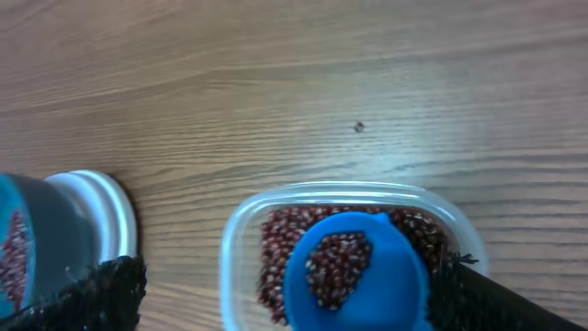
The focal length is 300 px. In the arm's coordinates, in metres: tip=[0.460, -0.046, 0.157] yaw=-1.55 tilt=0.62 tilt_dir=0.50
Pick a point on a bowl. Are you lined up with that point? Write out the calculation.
Bowl: at (260, 203)
Going straight down, the gripper lands at: (345, 233)
Gap right in the image ≈ -0.053 m
Gap up in the image ≈ 0.020 m
Image right, in the arm's axes = (cos(yaw), sin(yaw)) = (cos(-1.55), sin(-1.55)) = (0.021, -1.000)
Image up, in the arm's axes = (-sin(yaw), cos(yaw)) = (1.000, 0.021)
Move = gap right × image right + gap up × image up = -0.053 × (0.021, -1.000) + 0.020 × (1.000, 0.021) = (0.019, 0.053) m
Goal = tip + move = (0.460, -0.046) + (0.019, 0.053) = (0.479, 0.007) m
Distance to move = √(0.019² + 0.053²) = 0.056 m
Lined up (within 0.02 m)? 0.056 ≥ 0.02, so no
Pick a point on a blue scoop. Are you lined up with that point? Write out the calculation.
Blue scoop: at (382, 307)
Going straight down, the gripper lands at: (345, 233)
Gap right in the image ≈ 0.023 m
Gap up in the image ≈ -0.048 m
Image right, in the arm's axes = (cos(yaw), sin(yaw)) = (cos(-1.55), sin(-1.55)) = (0.021, -1.000)
Image up, in the arm's axes = (-sin(yaw), cos(yaw)) = (1.000, 0.021)
Move = gap right × image right + gap up × image up = 0.023 × (0.021, -1.000) + (-0.048) × (1.000, 0.021) = (-0.048, -0.024) m
Goal = tip + move = (0.460, -0.046) + (-0.048, -0.024) = (0.412, -0.070) m
Distance to move = √((-0.048)² + (-0.024)²) = 0.054 m
Lined up (within 0.02 m)? 0.054 ≥ 0.02, so no
